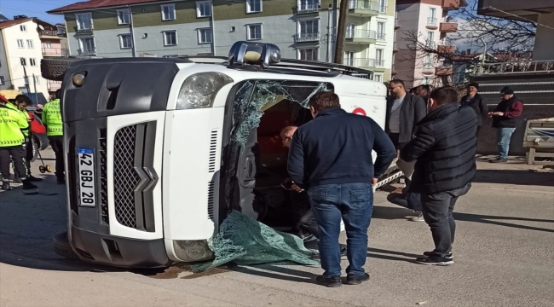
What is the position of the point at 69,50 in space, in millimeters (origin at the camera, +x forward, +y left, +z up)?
(50969, 24646, 12196)

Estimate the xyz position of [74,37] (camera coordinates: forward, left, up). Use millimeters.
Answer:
(49312, 23257, 13367)

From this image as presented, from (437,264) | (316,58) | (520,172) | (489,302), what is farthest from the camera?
(316,58)

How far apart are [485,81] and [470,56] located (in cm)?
924

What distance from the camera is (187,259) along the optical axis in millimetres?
3564

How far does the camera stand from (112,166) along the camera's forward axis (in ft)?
10.7

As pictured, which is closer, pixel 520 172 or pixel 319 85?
pixel 319 85

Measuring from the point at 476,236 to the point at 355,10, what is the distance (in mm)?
39803

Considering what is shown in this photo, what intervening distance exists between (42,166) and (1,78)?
55683 mm

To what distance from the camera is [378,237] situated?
189 inches

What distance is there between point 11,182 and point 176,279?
6328mm

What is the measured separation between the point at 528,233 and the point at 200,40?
134 feet

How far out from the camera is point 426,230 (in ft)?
16.3

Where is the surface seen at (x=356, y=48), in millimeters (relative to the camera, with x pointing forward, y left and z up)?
(43469, -8071, 10661)

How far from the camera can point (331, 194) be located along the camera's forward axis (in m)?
3.25

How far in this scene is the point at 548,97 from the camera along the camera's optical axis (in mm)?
10305

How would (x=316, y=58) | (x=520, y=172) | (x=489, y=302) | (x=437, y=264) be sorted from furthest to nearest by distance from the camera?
(x=316, y=58) > (x=520, y=172) > (x=437, y=264) > (x=489, y=302)

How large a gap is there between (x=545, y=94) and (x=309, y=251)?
9.07 metres

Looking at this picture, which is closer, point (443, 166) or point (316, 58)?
point (443, 166)

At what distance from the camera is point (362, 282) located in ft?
11.5

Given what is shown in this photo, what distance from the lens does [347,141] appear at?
3.20 meters

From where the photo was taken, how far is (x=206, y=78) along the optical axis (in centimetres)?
336

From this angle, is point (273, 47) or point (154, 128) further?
point (273, 47)
